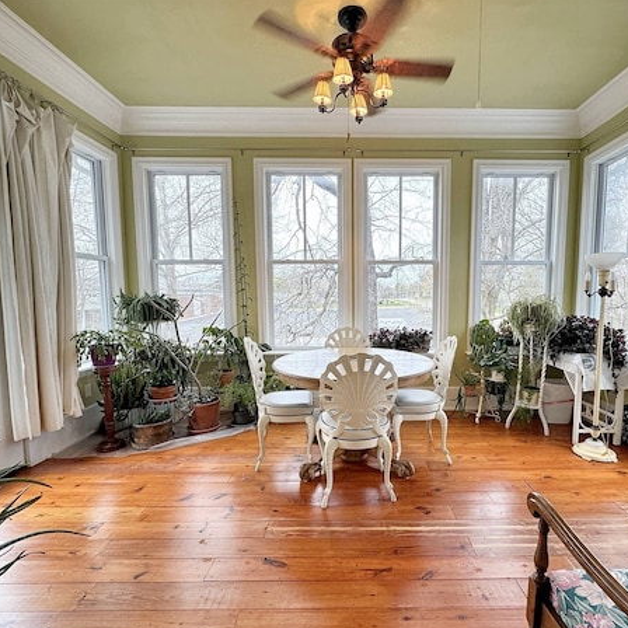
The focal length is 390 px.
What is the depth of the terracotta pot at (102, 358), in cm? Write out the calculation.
Edge pixels: (89, 353), (118, 353)
Actual size ≈ 21.7 cm
Size in pixels = 118 - 89 = 29 px
Distance from the camera = focal length * actual size / size in pixels = 390 * 21.7 / 29 = 291.8 cm
